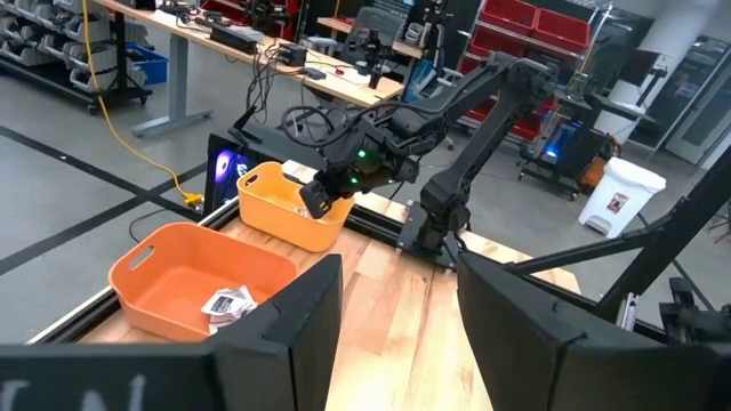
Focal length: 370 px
### Is distance camera to the surface at (155, 222) smaller than 3 m? (Y/N)
Y

### Say the depth of the surface at (22, 136). No need to be exact.
Looks like 2.1 m.

### Which one is deeper in the image, the surface at (286, 194) or the surface at (609, 166)?
My answer is the surface at (609, 166).

### Where along the depth axis is the surface at (310, 67), counting from the camera? No need to be exact.
The depth is 2.0 m.

### What depth does the camera see the surface at (623, 241) at? No need to be exact.
Maybe 0.6 m.

### In this photo, does the surface at (240, 330) lie less than 0.1 m from the point the shot was taken from? (Y/N)
Y

